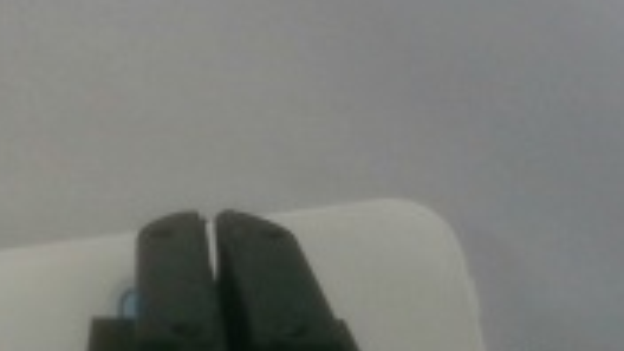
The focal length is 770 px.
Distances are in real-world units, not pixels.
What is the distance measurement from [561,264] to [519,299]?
0.01m

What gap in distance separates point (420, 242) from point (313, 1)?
0.229ft

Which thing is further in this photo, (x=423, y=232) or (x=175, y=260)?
(x=423, y=232)

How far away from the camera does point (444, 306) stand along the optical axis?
0.444 feet

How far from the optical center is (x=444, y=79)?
0.596 feet

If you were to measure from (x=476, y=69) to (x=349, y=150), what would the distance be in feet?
0.11

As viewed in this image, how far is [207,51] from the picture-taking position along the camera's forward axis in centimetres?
17.4

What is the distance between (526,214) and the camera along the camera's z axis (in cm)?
17.5

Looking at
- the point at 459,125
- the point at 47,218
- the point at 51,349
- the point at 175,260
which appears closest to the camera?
the point at 175,260

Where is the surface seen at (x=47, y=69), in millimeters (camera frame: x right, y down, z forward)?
(-59, -24, 167)

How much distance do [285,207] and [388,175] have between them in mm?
23

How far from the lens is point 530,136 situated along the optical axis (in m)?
0.18

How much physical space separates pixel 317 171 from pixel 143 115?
0.130 feet

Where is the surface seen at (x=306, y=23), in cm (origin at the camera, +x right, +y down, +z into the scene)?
(-0.2, -3.4, 18.0)

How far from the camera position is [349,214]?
0.452 ft

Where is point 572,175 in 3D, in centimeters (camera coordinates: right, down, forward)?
(5.4, 0.0, 18.0)

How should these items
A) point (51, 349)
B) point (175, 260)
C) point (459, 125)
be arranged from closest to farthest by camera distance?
point (175, 260) → point (51, 349) → point (459, 125)

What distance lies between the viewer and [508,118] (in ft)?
0.59

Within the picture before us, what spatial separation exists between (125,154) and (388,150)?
0.186 feet

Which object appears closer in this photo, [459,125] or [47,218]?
[47,218]

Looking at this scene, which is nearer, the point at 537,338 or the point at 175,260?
the point at 175,260

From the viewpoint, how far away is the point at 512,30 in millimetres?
188

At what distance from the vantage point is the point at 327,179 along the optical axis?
17.0cm
